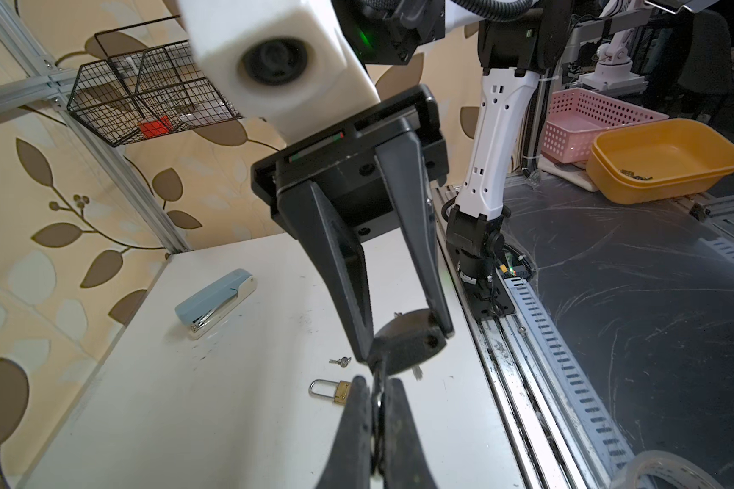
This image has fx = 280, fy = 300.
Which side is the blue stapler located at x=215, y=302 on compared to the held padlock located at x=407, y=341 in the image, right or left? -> Left
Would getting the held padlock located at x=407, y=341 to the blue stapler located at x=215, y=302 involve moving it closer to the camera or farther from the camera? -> Farther
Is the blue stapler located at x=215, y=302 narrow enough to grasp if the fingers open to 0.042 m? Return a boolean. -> False
